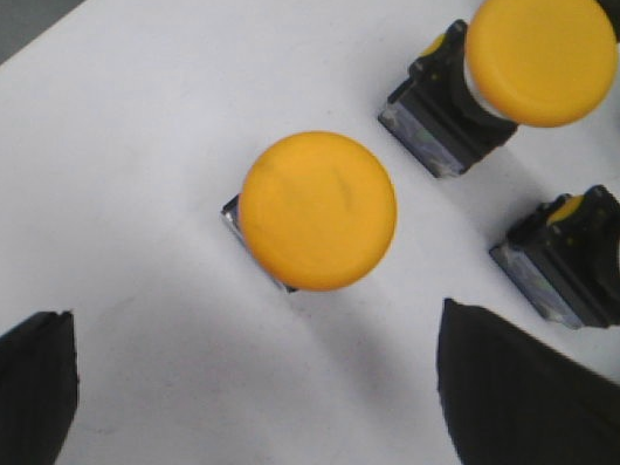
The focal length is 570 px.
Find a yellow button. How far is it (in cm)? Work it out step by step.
Pixel: (316, 198)
Opposite edges: (262, 155), (373, 266)
Apparent size = √((373 − 262)² + (266 − 155)²) = 157 px
True size ≈ 3.7 cm
Distance = focal length × true size / apparent size = 570 × 3.7 / 157 = 13.4 cm
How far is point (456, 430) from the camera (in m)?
0.105
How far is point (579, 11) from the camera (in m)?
0.145
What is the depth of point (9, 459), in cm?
8.4
